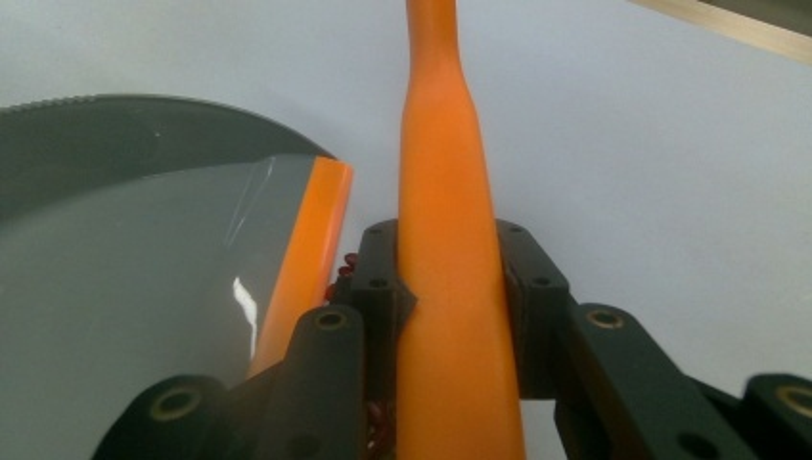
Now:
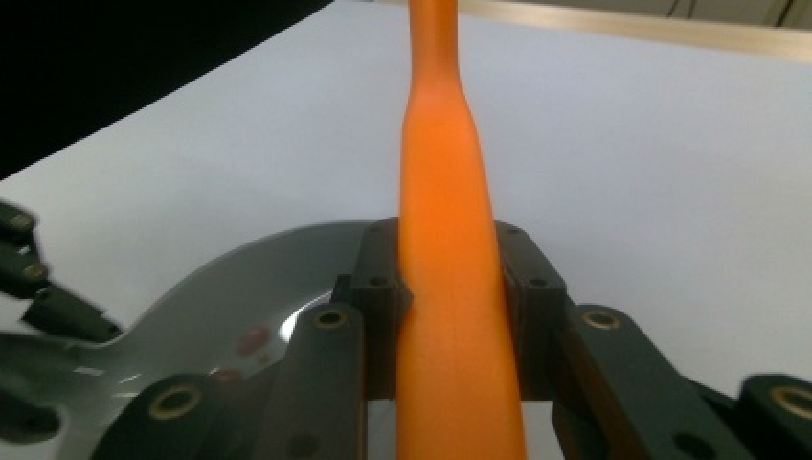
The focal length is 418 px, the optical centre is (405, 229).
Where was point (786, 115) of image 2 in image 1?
[660, 70]
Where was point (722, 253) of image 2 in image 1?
[574, 187]
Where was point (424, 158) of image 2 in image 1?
moved
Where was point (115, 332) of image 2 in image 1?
moved
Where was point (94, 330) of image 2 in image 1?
moved
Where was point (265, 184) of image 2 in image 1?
[98, 57]
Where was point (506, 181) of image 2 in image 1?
[381, 91]
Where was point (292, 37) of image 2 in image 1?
out of view
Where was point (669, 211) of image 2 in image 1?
[535, 142]
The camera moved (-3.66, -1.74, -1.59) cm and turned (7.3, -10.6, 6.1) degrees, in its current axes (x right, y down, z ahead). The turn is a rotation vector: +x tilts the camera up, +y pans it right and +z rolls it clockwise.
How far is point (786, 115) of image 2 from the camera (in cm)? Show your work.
Same point in image 1: (660, 70)
Lens distortion: small
Without the rotation = (660, 70) rotated by (-7.3, 10.6, -6.1) degrees = (746, 79)
Parallax in x = 746 - 786 = -40 px
Pixels from centre = 746 - 405 = 341 px
Depth = (focal length * move right - pixels from centre * move ahead) / parallax = (418 * (-3.66) - 341 * (-1.59)) / (-40) = (-1529.88 - (-542.19)) / (-40) = -987.69 / (-40) = 24.7 cm
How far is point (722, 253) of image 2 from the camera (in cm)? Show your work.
Same point in image 1: (574, 187)
Lens distortion: small
Without the rotation = (574, 187) rotated by (-7.3, 10.6, -6.1) degrees = (667, 215)
Parallax in x = 667 - 722 = -55 px
Pixels from centre = 667 - 405 = 262 px
Depth = (focal length * move right - pixels from centre * move ahead) / parallax = (418 * (-3.66) - 262 * (-1.59)) / (-55) = (-1529.88 - (-416.58)) / (-55) = -1113.3 / (-55) = 20.2 cm
